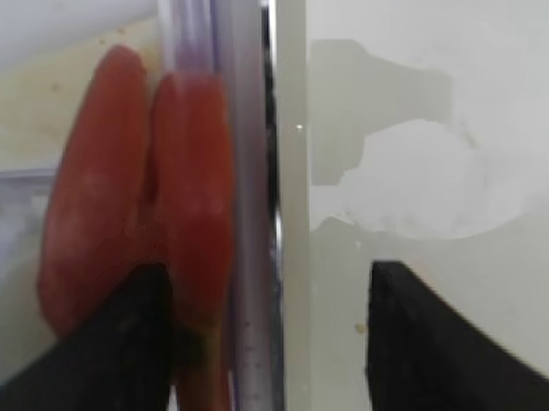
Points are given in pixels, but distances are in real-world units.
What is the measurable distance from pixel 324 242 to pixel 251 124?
3.6 cm

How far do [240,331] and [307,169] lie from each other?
0.048 metres

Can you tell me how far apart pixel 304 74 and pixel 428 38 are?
0.029 meters

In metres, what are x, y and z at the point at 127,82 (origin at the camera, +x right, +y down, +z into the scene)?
(-0.027, -0.022, 0.119)

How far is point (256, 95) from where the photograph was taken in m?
0.155

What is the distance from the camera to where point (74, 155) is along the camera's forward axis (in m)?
0.113

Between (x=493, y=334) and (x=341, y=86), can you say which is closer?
(x=341, y=86)

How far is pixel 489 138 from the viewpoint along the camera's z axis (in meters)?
0.160

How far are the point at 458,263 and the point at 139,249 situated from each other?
92 mm

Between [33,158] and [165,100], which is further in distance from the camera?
[33,158]

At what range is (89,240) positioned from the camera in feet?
0.361

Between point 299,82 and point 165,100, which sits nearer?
point 165,100

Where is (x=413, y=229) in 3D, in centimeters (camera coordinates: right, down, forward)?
(3.5, 0.6, 16.9)

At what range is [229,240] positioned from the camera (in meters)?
0.110

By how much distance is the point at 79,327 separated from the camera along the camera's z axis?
0.307ft

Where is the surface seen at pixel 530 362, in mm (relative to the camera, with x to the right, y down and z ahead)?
(69, 42, 185)

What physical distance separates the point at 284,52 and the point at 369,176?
1.46 inches

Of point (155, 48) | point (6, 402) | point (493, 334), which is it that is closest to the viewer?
point (6, 402)

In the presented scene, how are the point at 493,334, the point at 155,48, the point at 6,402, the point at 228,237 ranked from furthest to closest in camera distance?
the point at 493,334
the point at 155,48
the point at 228,237
the point at 6,402

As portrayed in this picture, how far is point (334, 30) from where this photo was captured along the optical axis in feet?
0.490

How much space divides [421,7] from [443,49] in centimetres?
1.1

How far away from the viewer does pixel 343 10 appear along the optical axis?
0.484 feet

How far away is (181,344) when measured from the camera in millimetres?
116
